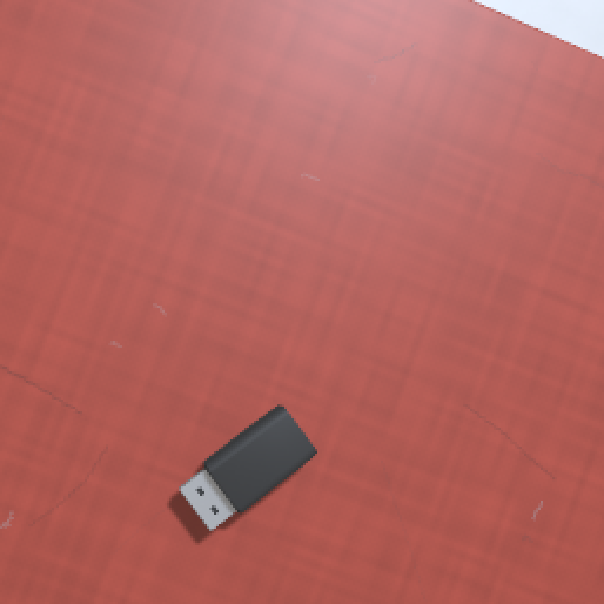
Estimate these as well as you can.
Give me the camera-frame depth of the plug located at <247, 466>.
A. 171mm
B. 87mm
A. 171mm
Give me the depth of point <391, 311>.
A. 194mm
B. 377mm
A. 194mm
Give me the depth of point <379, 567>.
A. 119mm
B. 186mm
B. 186mm
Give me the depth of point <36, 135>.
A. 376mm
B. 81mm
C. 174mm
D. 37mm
C. 174mm
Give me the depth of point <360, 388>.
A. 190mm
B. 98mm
A. 190mm
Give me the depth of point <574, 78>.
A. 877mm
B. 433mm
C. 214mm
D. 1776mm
C. 214mm
